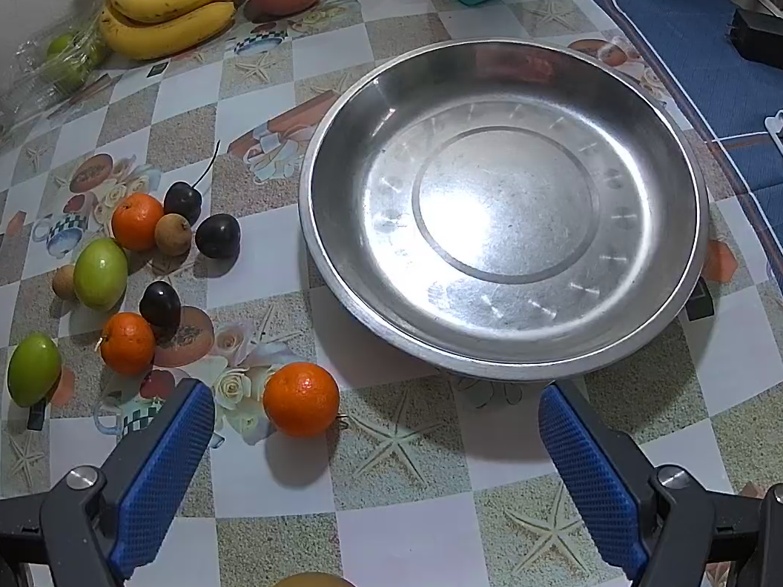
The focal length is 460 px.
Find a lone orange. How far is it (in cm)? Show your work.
Location: (301, 399)
Edges: (284, 365), (319, 435)
Size in the image = sqrt((319 - 284)**2 + (435 - 365)**2) = 78 px
Real size ~ 3.7 cm
Depth = focal length * real size / size in the image = 460 * 3.7 / 78 = 21.8 cm
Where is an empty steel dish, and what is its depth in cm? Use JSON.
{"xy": [502, 204], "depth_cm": 26.4}
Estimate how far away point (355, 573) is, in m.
0.181
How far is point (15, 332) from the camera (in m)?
0.286
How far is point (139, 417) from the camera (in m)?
0.237
